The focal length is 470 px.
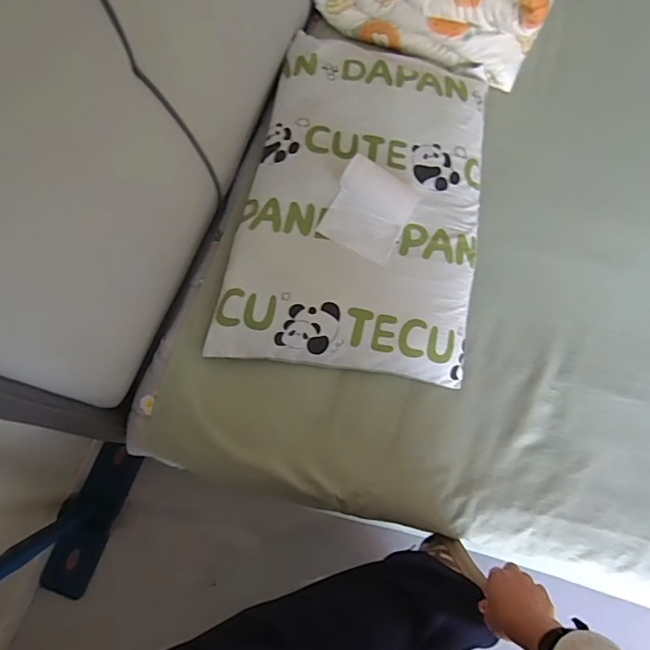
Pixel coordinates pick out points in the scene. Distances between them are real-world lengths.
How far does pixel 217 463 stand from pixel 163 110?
20.44 inches

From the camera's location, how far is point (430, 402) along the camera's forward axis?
76.6 centimetres

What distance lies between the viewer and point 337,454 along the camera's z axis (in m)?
0.73

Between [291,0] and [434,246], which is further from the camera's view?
[291,0]

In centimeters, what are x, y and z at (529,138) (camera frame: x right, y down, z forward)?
(41.7, -38.0, 94.8)

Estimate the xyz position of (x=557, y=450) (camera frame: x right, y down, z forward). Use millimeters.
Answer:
(368, 200, 739)

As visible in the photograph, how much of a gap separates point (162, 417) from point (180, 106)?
56.2cm

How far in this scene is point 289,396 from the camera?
2.461 feet

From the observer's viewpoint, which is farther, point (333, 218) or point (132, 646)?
point (132, 646)

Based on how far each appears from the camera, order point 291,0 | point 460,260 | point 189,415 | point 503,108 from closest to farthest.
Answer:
point 189,415 → point 460,260 → point 291,0 → point 503,108

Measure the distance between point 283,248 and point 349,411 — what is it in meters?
0.29

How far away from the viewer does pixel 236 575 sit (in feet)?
3.50

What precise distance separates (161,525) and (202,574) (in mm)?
150

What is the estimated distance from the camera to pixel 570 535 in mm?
700

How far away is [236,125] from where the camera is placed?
2.914 ft

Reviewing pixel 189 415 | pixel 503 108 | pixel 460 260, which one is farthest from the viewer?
pixel 503 108

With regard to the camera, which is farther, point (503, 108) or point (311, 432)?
point (503, 108)

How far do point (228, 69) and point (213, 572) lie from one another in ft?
3.52

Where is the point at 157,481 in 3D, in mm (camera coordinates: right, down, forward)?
(-410, 383, 1139)

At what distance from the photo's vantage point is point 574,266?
2.909 feet

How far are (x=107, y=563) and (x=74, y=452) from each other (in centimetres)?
27.4

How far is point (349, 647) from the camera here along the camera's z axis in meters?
0.56

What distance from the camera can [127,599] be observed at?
42.62 inches
